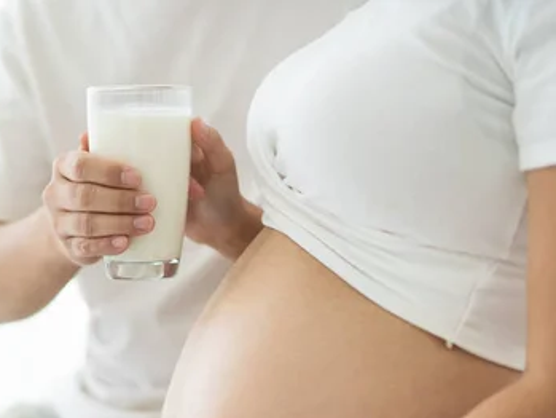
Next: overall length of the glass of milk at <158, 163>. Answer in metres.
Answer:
about 0.143 m
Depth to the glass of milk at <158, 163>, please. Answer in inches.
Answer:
about 49.6 in
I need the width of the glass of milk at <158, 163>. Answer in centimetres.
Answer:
about 7.2 cm
